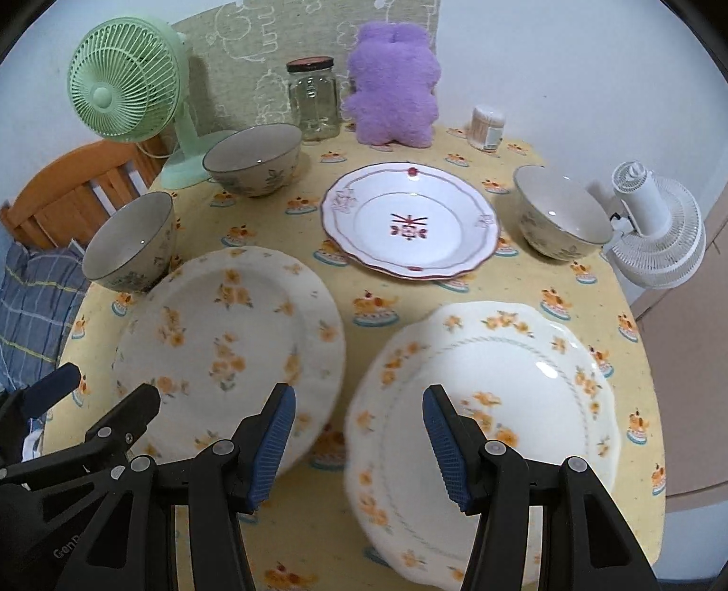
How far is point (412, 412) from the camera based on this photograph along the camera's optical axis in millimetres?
186

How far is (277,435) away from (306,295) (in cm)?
13.8

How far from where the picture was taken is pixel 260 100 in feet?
1.41

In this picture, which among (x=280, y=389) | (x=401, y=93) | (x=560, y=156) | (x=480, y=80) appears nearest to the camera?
(x=280, y=389)

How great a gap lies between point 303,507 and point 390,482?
0.06 metres

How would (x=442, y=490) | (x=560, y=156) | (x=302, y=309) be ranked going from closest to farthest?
(x=442, y=490) → (x=302, y=309) → (x=560, y=156)

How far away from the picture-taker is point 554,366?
19.5 centimetres

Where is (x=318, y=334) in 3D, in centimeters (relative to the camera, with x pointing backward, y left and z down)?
(-19.8, 3.1, 2.6)

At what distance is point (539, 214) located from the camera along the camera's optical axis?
0.23 meters

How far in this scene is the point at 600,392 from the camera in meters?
0.17

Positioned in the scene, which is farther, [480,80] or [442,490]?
[480,80]

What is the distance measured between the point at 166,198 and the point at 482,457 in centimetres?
33.7

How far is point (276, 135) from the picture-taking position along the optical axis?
1.080 ft

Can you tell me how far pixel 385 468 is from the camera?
0.519ft

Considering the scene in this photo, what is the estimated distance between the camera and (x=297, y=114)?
15.05 inches

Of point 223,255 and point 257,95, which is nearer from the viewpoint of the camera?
point 223,255

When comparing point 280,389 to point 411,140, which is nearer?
point 280,389

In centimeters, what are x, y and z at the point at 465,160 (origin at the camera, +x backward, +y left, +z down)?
(-39.2, -15.4, -20.7)

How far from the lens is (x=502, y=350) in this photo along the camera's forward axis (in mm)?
208

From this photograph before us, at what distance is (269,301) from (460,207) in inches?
8.73

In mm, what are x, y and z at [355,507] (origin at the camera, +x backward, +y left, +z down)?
(-130, 4, 116)

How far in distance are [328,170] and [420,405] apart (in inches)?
12.42

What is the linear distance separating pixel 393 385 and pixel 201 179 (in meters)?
0.41
